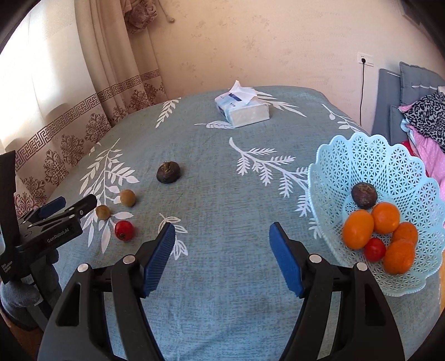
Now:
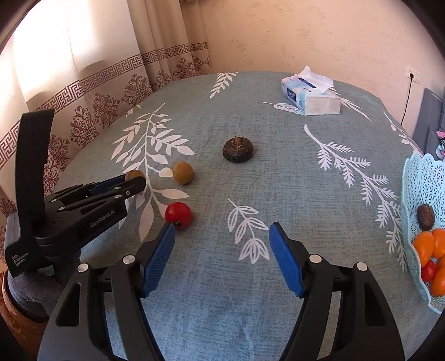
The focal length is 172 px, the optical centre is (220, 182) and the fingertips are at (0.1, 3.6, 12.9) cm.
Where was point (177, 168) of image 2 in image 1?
[122, 195]
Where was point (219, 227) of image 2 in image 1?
[152, 235]
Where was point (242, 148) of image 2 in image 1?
[168, 171]
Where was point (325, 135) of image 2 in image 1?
[249, 143]
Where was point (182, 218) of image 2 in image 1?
[125, 232]
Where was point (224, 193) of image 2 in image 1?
[157, 209]
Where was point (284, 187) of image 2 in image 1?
[202, 197]
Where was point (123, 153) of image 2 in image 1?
[88, 187]
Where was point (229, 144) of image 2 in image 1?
[160, 169]
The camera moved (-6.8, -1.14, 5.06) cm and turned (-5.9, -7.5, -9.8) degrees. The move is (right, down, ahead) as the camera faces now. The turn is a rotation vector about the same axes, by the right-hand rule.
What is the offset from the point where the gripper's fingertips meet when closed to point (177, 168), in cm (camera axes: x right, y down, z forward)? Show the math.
Match in image 1: (122, 195)
Lens distortion: too large to triangulate
Depth by eye ≈ 20.5 cm
Right of the camera ≈ -5.3 cm
Down from the camera ≈ -1.7 cm
Offset = (right, down, depth) - fingertips = (-5.3, -1.7, 20.5) - (0.1, 3.6, 12.9) = (-5.4, -5.3, 7.6) cm
Is that point where the fingertips would close? no
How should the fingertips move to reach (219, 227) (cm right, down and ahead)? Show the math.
Match in image 1: (152, 235)
Lens distortion: too large to triangulate
Depth by eye ≈ 16.8 cm
Right of the camera = (x - centre x) × depth / focal length = (219 - 220) × 16.8 / 172 = -0.1 cm
Down from the camera = (y - centre y) × depth / focal length = (227 - 182) × 16.8 / 172 = 4.4 cm
Offset = (right, down, depth) - fingertips = (-0.1, 4.4, 16.8) - (0.1, 3.6, 12.9) = (-0.2, 0.8, 3.9) cm
Is that point where the fingertips would close? no
